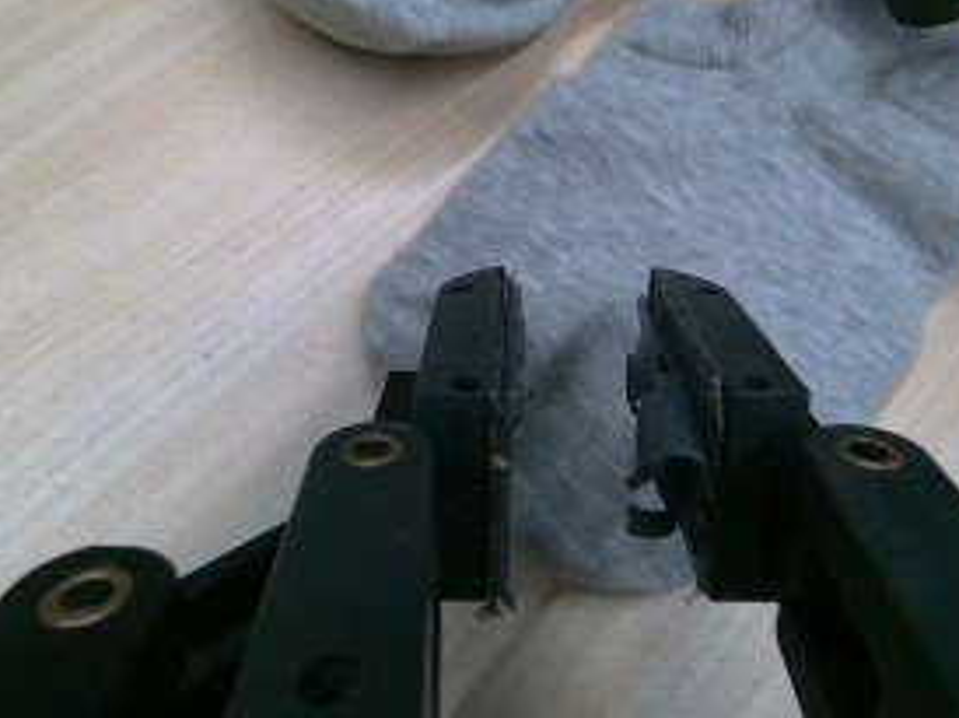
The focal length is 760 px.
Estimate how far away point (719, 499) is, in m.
0.074
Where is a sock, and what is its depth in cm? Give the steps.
Position in the image: (754, 173)
Edge pixels: (546, 87), (872, 414)
Size in the image = sqrt((872 - 546)**2 + (414 - 87)**2) = 462 px
Physical size ~ 7.8 cm
Depth = focal length * physical size / size in the image = 760 * 7.8 / 462 = 12.8 cm
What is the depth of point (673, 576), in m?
0.108
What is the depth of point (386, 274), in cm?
12.2
